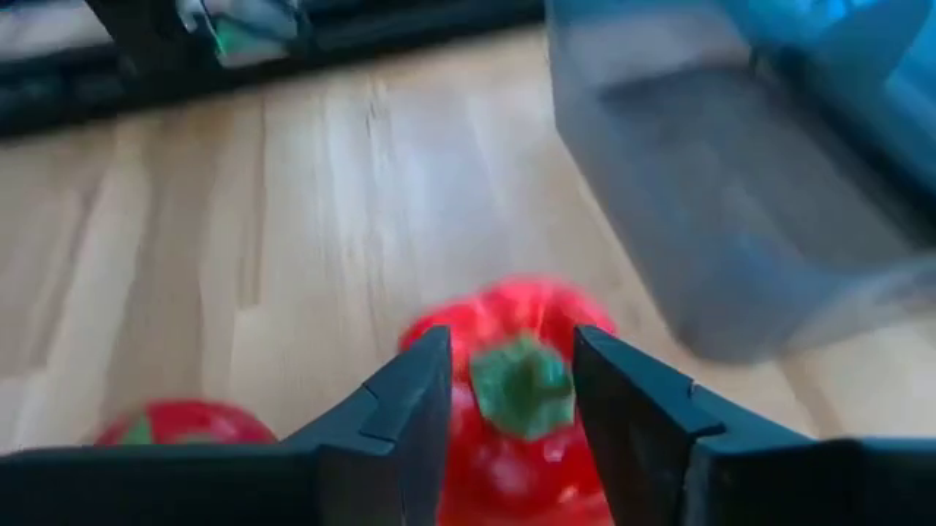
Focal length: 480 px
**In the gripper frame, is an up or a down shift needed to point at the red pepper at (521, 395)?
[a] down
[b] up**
[a]

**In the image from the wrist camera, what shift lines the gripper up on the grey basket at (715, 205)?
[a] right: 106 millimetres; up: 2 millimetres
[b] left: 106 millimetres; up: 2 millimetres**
[a]

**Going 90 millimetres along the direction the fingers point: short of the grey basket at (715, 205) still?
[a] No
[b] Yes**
[b]

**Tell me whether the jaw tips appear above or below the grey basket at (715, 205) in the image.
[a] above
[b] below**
[b]

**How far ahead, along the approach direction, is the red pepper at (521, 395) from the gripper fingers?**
19 millimetres

